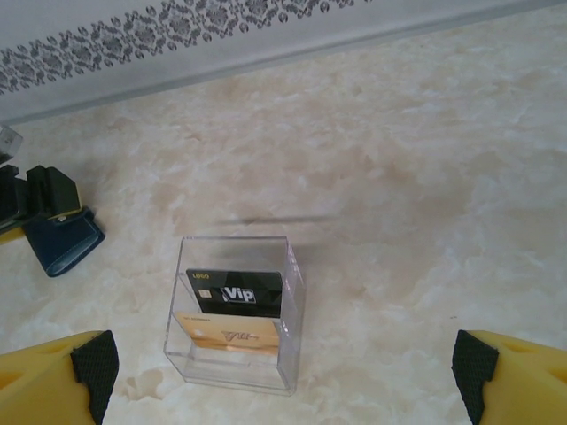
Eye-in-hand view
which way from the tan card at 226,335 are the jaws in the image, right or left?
right
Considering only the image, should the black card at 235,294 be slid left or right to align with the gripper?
right
